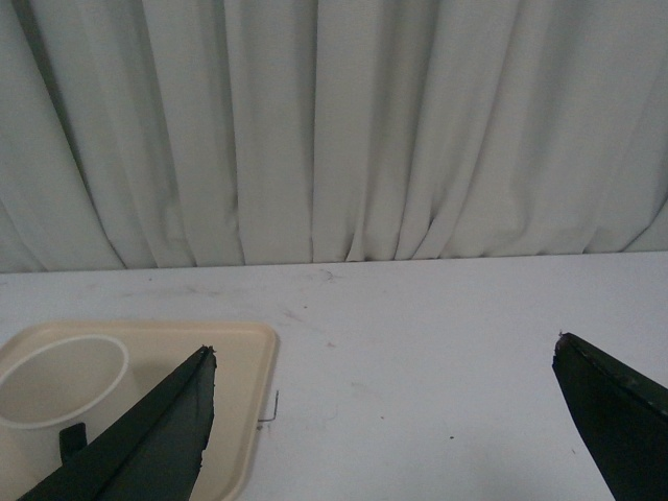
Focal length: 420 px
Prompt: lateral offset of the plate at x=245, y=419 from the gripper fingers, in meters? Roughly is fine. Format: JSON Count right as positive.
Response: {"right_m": -0.09}

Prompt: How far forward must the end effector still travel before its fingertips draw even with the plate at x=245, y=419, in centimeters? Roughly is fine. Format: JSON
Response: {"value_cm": 18}

